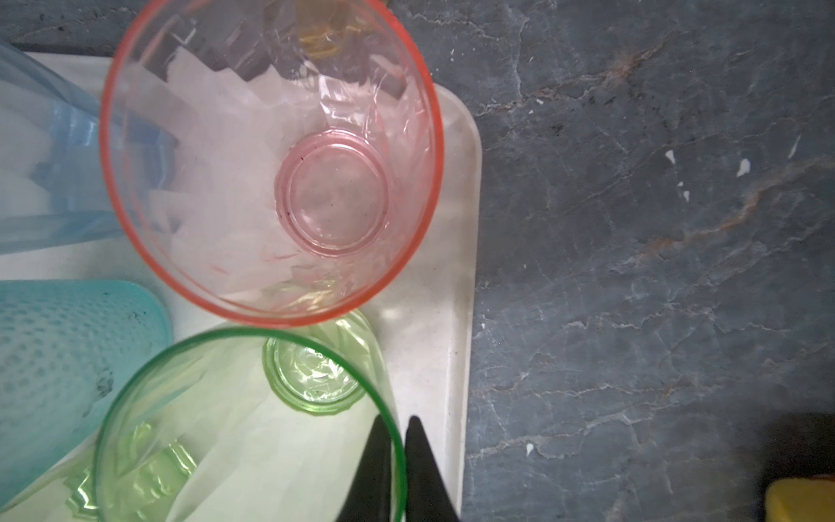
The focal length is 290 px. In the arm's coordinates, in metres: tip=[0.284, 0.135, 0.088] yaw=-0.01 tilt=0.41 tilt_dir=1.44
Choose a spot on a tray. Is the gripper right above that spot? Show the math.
Tray: at (419, 314)
Where the gripper would land: (404, 428)
Gap right in the picture: about 0.012 m
Gap up in the picture: about 0.017 m
Picture right, in the arm's axes = (cos(yaw), sin(yaw)) = (cos(-0.01), sin(-0.01)) = (1.000, -0.010)
Picture up, in the arm's axes = (-sin(yaw), cos(yaw)) = (0.010, 1.000)
Move = gap right * picture right + gap up * picture up = 0.012 * (1.000, -0.010) + 0.017 * (0.010, 1.000) = (0.012, 0.017) m
New position = tip + move = (0.284, 0.135) + (0.012, 0.017) = (0.296, 0.152) m
Length of the move = sqrt(0.012^2 + 0.017^2) = 0.021 m
Lined up (within 0.02 m)? 0.021 >= 0.02, so no
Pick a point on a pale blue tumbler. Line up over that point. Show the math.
Pale blue tumbler: at (82, 332)
Where the gripper would land: (404, 428)
Gap right in the picture: about -0.127 m
Gap up in the picture: about 0.023 m
Picture right, in the arm's axes = (cos(yaw), sin(yaw)) = (cos(-0.01), sin(-0.01)) = (1.000, -0.010)
Picture up, in the arm's axes = (-sin(yaw), cos(yaw)) = (0.010, 1.000)
Move = gap right * picture right + gap up * picture up = -0.127 * (1.000, -0.010) + 0.023 * (0.010, 1.000) = (-0.127, 0.024) m
New position = tip + move = (0.284, 0.135) + (-0.127, 0.024) = (0.157, 0.159) m
Length of the move = sqrt((-0.127)^2 + 0.024^2) = 0.129 m
Lined up before moving (within 0.02 m)? 0.129 >= 0.02, so no
